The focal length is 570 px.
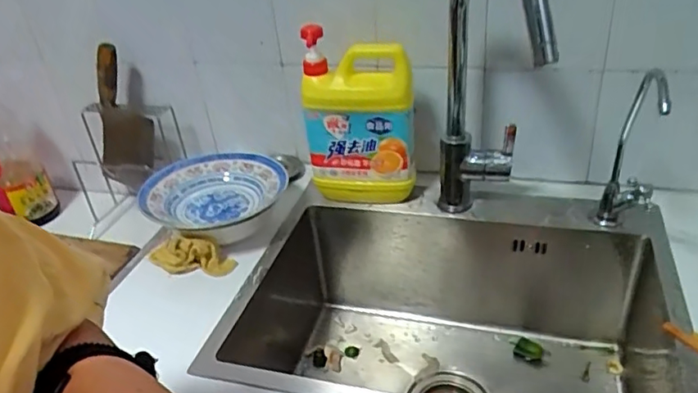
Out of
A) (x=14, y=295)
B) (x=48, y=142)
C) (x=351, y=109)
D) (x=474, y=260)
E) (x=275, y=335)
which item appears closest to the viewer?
(x=14, y=295)

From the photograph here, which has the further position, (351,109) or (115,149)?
(115,149)

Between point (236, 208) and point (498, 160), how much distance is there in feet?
1.152

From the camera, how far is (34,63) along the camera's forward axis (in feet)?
3.172

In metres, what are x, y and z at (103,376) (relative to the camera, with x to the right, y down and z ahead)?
(-0.119, 0.087, 0.278)

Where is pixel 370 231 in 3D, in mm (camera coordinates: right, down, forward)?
(31, 50, 819)

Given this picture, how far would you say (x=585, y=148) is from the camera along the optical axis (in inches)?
34.98

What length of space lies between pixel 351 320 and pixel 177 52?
0.494 meters

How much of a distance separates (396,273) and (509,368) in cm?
20.3

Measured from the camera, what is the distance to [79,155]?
3.290ft

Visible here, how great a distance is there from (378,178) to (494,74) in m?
0.210

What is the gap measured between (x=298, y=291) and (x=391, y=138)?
30.1 centimetres

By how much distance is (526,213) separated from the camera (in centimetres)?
75.4

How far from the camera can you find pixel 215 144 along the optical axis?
0.938m

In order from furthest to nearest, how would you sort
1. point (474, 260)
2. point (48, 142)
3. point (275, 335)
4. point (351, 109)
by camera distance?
point (48, 142) → point (275, 335) → point (474, 260) → point (351, 109)

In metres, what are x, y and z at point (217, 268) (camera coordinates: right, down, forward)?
(-0.165, 0.090, 0.716)

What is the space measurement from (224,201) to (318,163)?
14.1 cm

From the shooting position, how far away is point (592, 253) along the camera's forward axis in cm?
73.3

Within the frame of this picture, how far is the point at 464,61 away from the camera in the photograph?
73.4cm

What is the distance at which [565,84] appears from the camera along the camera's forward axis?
75.5 centimetres

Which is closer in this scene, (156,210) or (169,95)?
(156,210)

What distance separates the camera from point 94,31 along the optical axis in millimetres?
900

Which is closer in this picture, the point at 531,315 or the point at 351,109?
the point at 351,109
